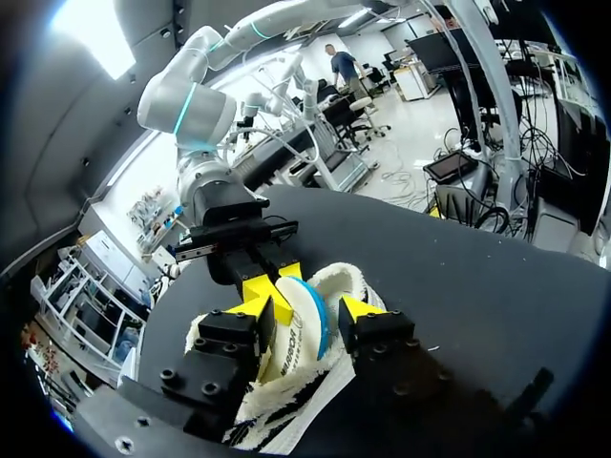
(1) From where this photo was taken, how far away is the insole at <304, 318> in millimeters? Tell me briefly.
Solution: Roughly 118 millimetres.
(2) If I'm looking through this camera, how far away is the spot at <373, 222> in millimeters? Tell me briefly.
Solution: Roughly 243 millimetres from the viewpoint.
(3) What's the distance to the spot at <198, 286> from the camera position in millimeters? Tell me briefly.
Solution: The camera is 418 millimetres from the spot at <198, 286>.
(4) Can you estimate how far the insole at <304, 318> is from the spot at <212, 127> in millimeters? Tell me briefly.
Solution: Roughly 271 millimetres in a straight line.
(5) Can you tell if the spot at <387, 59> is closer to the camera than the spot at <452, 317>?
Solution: no
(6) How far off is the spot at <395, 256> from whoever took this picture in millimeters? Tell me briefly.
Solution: The depth is 189 millimetres.
